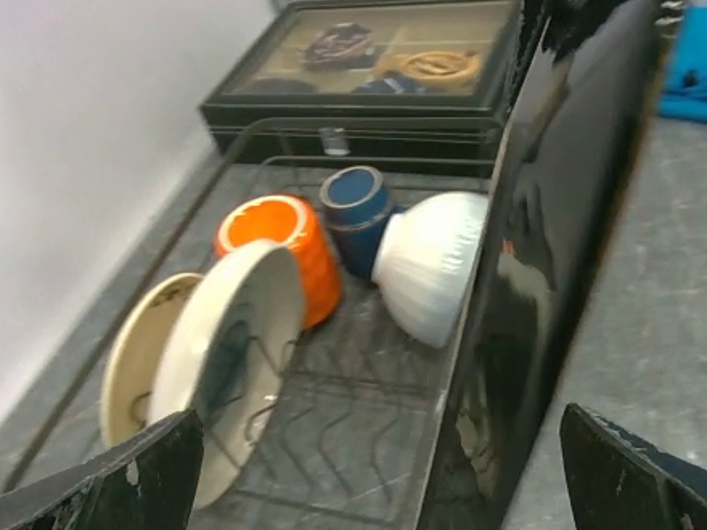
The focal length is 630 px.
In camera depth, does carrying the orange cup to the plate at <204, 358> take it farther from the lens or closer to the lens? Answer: closer
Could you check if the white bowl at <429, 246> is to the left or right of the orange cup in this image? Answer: right
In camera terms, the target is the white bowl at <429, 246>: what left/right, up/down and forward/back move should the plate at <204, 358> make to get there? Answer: right 12.8 centimetres, then up 7.5 centimetres, then forward 9.3 centimetres
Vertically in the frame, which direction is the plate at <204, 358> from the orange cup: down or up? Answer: down
